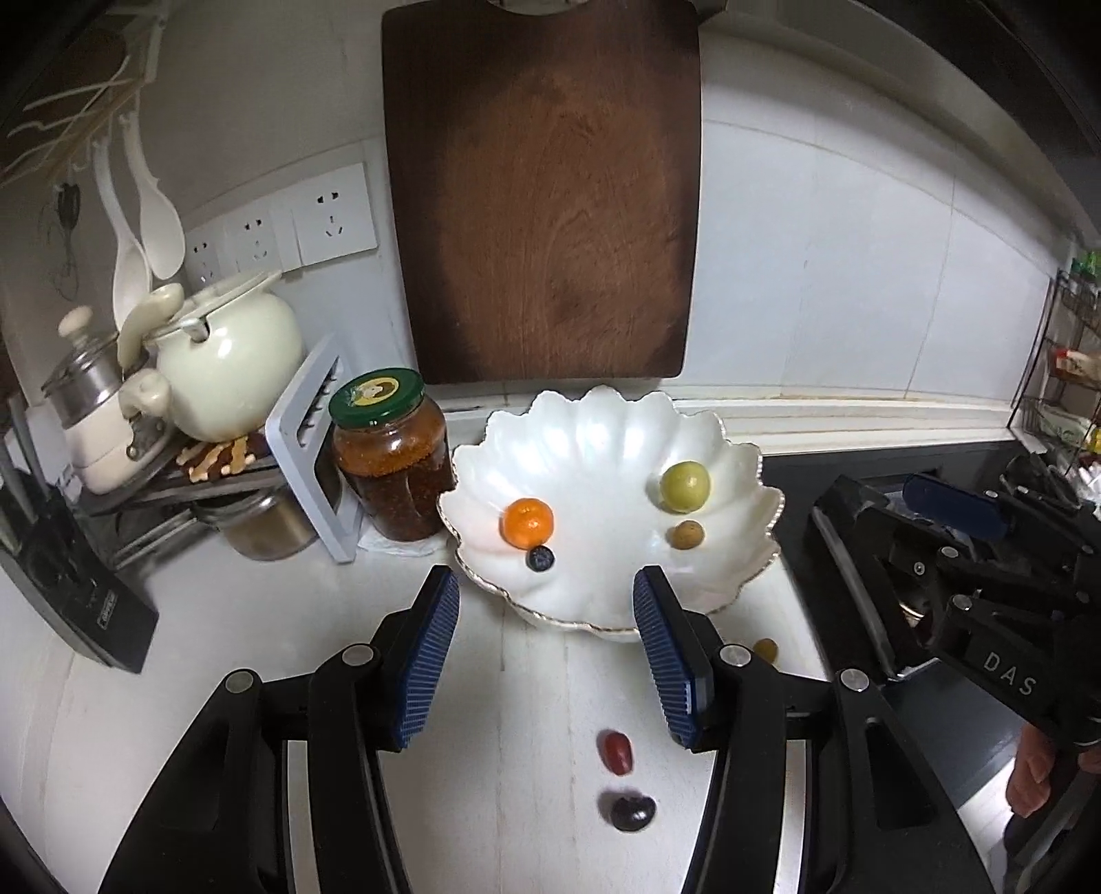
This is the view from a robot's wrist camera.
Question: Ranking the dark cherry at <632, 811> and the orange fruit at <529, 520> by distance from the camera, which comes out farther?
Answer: the orange fruit

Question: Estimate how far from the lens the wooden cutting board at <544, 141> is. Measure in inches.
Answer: roughly 10.6 in

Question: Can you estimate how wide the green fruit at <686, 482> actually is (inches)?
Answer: roughly 1.9 in

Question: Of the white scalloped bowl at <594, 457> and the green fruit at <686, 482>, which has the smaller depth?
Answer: the green fruit

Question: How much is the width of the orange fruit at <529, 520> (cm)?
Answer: roughly 4.6 cm

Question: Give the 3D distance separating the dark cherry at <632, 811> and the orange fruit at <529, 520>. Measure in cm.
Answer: roughly 23.9 cm

